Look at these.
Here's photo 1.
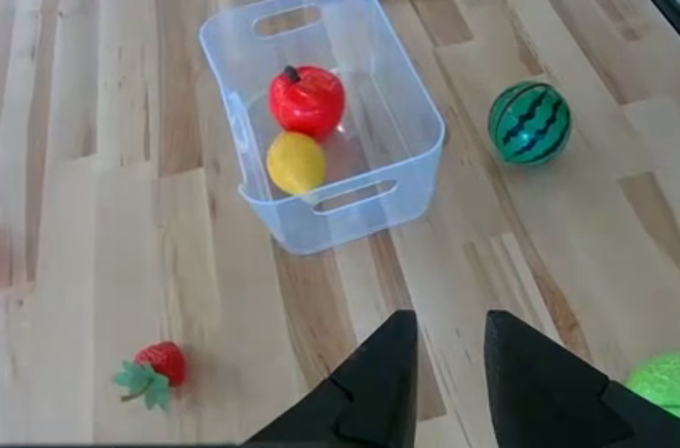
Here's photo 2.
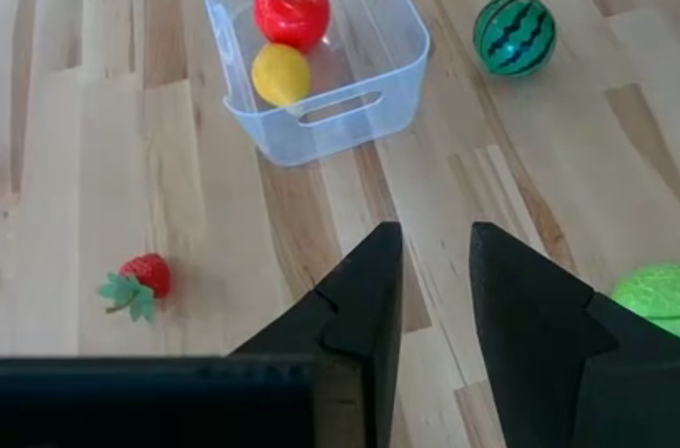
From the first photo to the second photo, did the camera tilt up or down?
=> down
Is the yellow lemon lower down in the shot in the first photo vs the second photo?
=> yes
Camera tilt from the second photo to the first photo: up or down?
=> up
